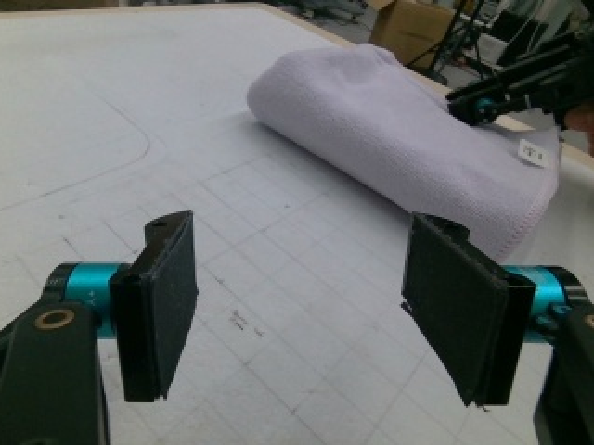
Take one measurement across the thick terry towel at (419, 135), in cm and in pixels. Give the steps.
True size ≈ 17.8 cm
Edges: (281, 58), (546, 205)
Apparent size = sqrt((546 - 281)^2 + (205 - 58)^2) = 303 px
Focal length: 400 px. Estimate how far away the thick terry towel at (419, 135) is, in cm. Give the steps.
Distance from the camera = focal length * true size / apparent size = 400 * 17.8 / 303 = 23.5 cm
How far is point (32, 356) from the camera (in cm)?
5.8
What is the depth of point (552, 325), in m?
0.071
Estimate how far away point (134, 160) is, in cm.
23.2
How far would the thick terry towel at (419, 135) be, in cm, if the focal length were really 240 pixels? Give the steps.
Distance from the camera = focal length * true size / apparent size = 240 * 17.8 / 303 = 14.1 cm
